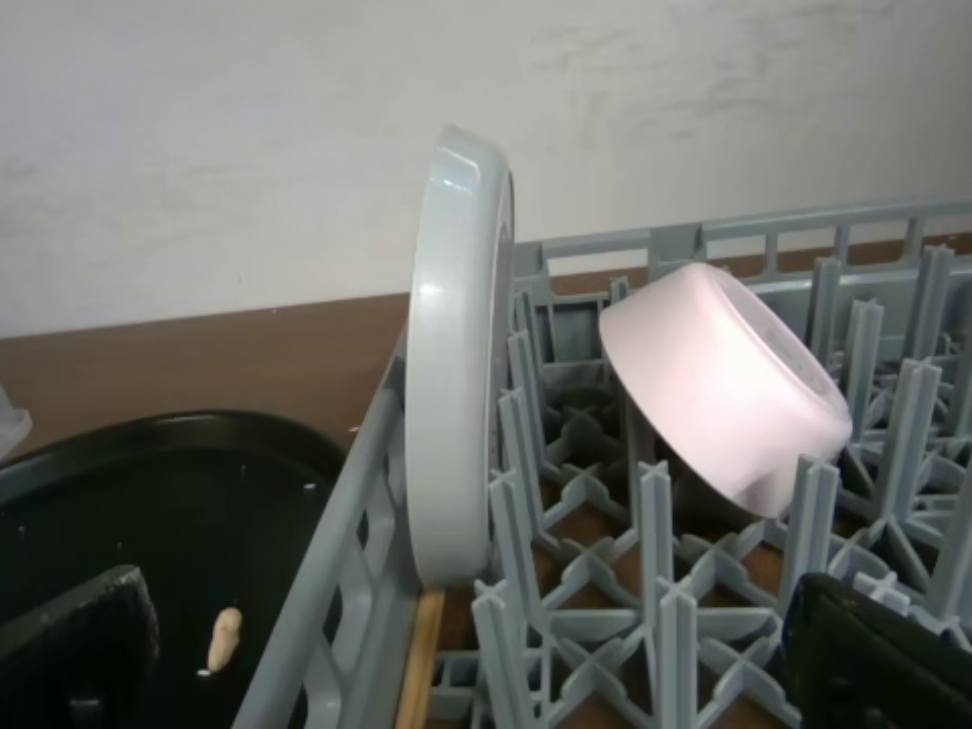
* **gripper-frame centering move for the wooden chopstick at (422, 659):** 1 in to the left, then 5 in down
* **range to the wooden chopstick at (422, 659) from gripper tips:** 7 in
